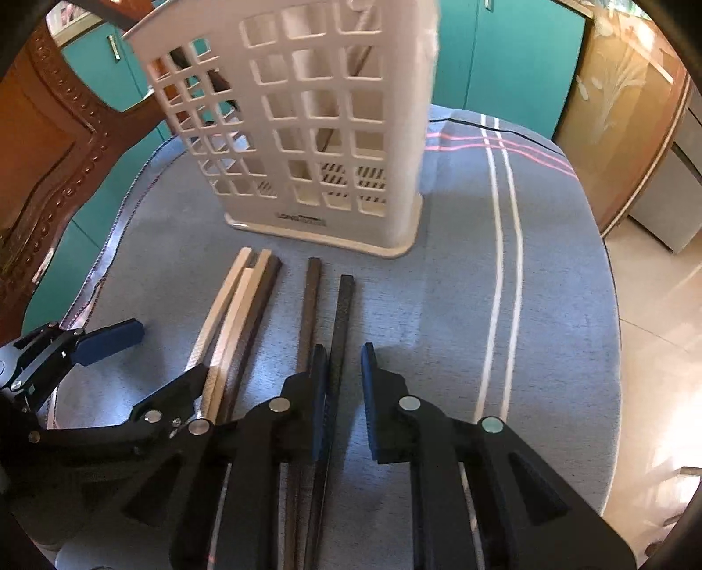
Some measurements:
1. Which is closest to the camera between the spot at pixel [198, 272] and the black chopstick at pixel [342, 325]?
the black chopstick at pixel [342, 325]
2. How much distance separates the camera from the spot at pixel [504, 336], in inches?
5 inches
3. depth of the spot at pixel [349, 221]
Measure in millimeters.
142 millimeters
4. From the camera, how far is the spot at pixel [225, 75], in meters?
0.08 meters
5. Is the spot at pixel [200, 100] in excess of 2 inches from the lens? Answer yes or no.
yes
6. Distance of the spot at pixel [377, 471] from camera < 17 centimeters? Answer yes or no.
yes
